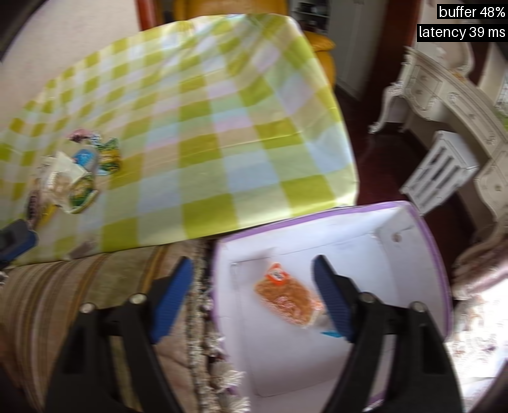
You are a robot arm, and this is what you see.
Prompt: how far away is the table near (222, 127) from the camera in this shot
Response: 0.273 metres

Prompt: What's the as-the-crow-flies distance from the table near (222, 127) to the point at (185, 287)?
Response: 0.242 metres

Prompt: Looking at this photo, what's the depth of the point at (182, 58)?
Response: 0.388 metres

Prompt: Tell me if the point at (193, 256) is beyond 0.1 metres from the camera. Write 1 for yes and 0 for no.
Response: 1

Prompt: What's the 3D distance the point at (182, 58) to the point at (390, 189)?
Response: 1.207 metres

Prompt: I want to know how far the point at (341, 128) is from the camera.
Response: 0.222 metres

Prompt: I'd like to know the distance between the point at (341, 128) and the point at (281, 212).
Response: 0.140 metres

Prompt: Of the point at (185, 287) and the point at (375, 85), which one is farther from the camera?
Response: the point at (375, 85)

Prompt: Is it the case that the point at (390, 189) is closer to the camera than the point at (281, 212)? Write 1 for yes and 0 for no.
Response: 0

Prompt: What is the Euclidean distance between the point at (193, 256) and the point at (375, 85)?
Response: 1.687 metres

